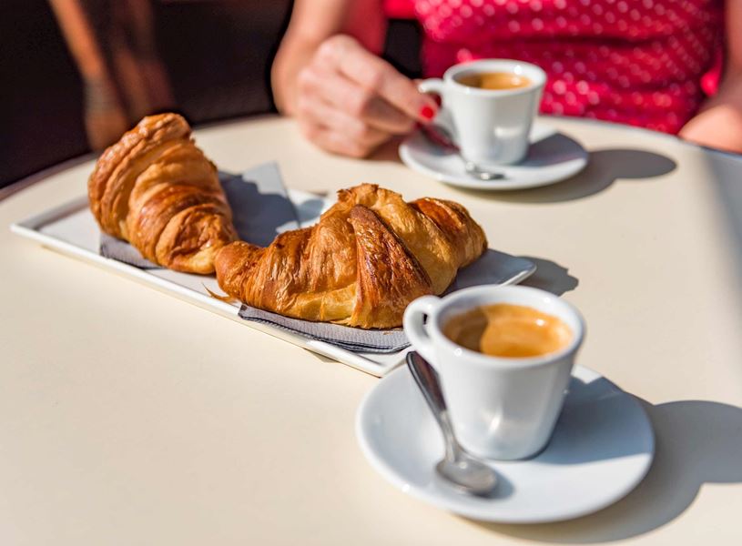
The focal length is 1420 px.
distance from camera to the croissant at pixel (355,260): 69.0 centimeters
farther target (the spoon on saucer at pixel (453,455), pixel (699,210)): Pixel (699,210)
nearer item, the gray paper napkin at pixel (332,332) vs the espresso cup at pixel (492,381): The espresso cup
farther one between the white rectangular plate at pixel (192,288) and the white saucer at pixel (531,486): The white rectangular plate
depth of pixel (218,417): 62.1 centimeters
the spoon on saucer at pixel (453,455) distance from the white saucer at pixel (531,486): 3.4 centimeters
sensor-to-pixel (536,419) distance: 56.2 centimeters
